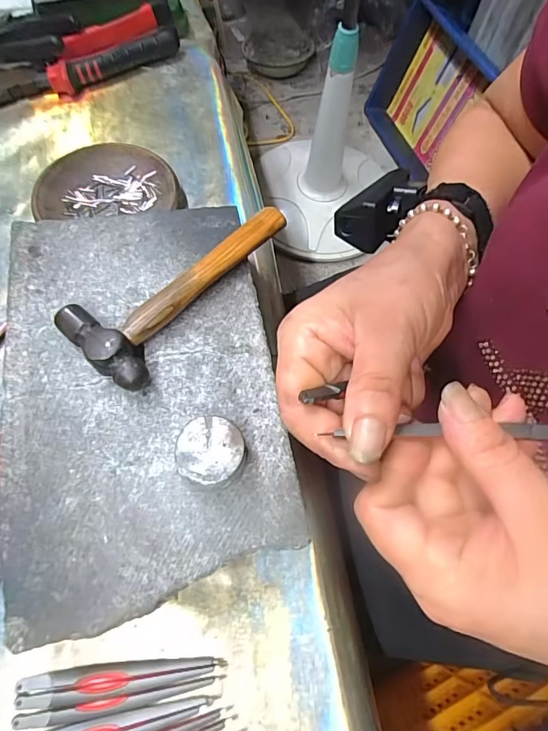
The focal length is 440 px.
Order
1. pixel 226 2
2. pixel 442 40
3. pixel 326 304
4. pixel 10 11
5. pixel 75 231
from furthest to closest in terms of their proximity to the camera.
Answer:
pixel 226 2 → pixel 442 40 → pixel 10 11 → pixel 75 231 → pixel 326 304

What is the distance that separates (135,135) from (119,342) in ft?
0.875

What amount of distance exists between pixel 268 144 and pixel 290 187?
24.2 centimetres

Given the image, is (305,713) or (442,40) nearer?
(305,713)

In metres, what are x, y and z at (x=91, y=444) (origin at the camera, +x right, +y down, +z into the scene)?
(-0.098, 0.041, 0.241)

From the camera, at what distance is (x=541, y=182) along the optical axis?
20.8 centimetres

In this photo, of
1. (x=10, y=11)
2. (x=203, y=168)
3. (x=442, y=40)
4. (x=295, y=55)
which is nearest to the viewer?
(x=203, y=168)

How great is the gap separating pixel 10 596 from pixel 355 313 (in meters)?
0.206

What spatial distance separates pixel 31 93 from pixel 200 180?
0.643ft

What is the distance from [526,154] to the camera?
27.3 cm

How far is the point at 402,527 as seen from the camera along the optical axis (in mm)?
167

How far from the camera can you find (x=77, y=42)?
414 millimetres

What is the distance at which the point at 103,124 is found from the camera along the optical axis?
1.359 ft

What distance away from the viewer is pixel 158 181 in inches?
14.86

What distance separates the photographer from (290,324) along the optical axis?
0.661 ft

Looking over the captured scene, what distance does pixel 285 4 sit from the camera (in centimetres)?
129.9

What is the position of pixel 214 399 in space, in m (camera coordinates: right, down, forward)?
(-0.034, 0.019, 0.254)

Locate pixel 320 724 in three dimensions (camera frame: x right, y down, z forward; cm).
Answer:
(2.6, 19.3, 24.3)

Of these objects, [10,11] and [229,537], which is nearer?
[229,537]

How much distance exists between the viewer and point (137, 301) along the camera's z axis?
277mm

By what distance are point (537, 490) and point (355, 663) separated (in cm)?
17.2

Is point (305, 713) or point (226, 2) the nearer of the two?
point (305, 713)

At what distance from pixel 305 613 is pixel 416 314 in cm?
19.0
